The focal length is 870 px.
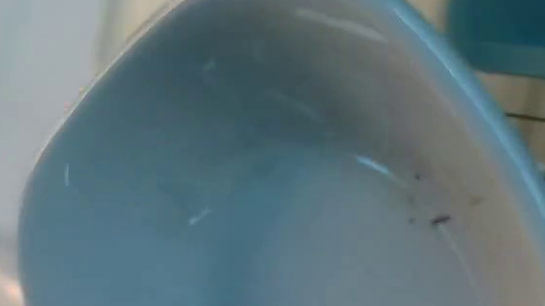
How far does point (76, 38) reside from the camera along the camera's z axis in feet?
2.522

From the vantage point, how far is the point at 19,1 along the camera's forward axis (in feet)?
2.397

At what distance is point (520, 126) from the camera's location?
506 mm

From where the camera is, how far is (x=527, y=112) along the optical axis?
50.6 centimetres

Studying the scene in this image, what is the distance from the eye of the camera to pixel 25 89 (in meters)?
0.742

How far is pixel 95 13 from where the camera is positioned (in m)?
0.778

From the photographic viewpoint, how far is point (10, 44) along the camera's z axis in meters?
0.729
